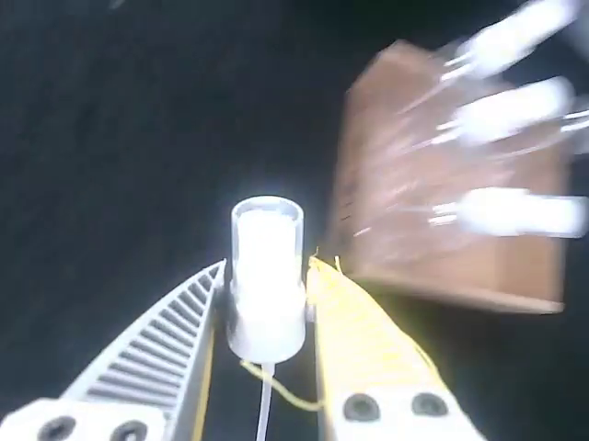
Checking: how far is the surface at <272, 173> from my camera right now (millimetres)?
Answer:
307
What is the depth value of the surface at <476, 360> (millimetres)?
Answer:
314
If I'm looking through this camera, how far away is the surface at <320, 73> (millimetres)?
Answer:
336
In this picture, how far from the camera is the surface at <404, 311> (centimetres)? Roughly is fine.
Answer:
31
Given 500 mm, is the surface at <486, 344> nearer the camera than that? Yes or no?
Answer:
yes
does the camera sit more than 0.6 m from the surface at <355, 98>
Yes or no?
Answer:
no
